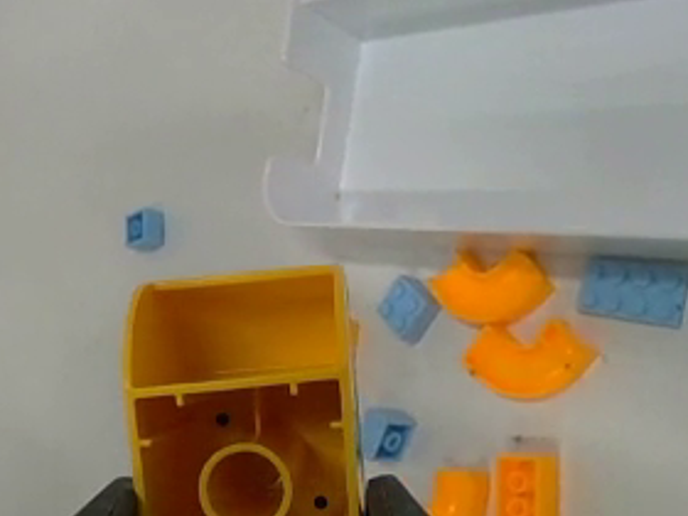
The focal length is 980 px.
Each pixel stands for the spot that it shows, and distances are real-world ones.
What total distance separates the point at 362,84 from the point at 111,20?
0.195 meters

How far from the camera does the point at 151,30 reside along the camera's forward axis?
0.478 m

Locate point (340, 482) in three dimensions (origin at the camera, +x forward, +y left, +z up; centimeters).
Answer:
(13.5, 0.1, -3.2)

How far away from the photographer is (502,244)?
0.966 feet

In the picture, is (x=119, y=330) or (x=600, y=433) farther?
(x=119, y=330)

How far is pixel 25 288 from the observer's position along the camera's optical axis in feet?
1.752

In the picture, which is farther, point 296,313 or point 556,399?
point 556,399

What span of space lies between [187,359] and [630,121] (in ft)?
0.603

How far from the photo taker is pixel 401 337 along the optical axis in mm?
329

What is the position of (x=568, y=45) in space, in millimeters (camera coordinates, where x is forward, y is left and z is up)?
(307, -68, 64)

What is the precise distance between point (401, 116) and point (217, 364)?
8.61 inches

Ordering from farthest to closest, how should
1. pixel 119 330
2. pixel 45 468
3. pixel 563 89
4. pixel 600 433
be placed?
pixel 45 468 > pixel 119 330 > pixel 563 89 > pixel 600 433

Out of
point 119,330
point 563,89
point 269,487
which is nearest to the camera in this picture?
point 269,487

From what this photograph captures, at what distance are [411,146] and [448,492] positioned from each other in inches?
4.73

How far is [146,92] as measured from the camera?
47.2 centimetres

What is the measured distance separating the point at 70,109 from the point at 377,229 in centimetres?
27.7

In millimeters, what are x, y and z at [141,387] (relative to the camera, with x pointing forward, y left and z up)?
(134, 28, -18)

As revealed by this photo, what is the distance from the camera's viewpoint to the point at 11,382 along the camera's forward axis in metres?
0.533

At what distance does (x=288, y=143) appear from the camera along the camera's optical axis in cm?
39.4

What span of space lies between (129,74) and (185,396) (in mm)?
381

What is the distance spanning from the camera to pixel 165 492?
0.428ft

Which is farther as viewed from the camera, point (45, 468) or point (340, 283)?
point (45, 468)

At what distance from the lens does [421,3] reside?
33.5 cm
